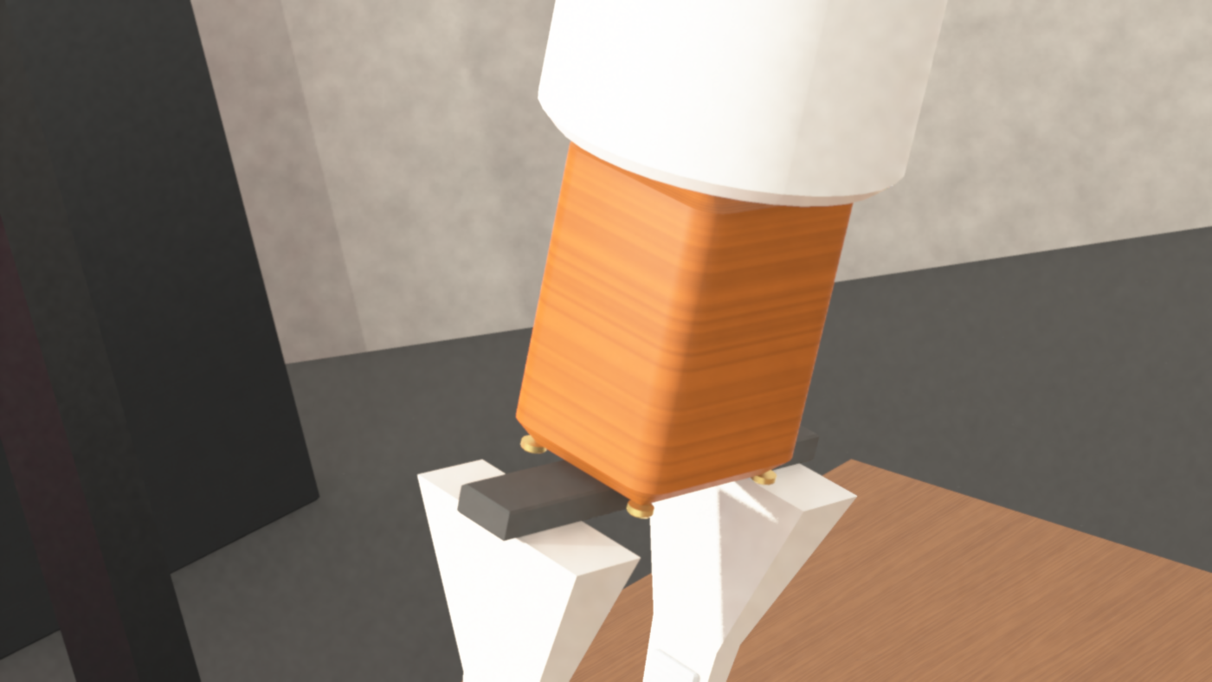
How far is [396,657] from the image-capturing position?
2.922m

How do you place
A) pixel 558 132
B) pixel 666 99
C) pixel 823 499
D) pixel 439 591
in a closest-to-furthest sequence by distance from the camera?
pixel 666 99 < pixel 823 499 < pixel 439 591 < pixel 558 132

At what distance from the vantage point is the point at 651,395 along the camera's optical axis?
0.466m

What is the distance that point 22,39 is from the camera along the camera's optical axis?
2.968m

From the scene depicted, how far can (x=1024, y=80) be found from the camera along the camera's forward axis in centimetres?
354.4

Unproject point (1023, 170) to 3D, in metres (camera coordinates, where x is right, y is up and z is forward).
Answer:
(0.568, 0.232, 3.595)

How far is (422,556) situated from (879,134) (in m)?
2.719

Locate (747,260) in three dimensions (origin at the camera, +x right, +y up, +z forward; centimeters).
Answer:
(2.5, 1.4, 46.3)

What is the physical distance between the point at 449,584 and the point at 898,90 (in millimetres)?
125

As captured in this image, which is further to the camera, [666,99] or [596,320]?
[596,320]

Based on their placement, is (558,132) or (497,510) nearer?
(497,510)

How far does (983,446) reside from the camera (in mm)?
3124

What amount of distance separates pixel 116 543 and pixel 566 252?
1.410 m

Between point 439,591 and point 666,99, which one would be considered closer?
point 666,99

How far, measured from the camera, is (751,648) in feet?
3.716

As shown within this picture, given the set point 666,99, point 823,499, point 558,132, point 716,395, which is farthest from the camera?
point 558,132

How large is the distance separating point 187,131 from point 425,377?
651mm

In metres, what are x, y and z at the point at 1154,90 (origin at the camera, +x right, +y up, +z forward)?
(0.733, 0.335, 3.537)

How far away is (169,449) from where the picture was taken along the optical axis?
125.55 inches

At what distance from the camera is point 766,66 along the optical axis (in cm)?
43.6

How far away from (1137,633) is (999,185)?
2564 millimetres

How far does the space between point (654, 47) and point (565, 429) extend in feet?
0.261

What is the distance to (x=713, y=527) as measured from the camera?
521 mm
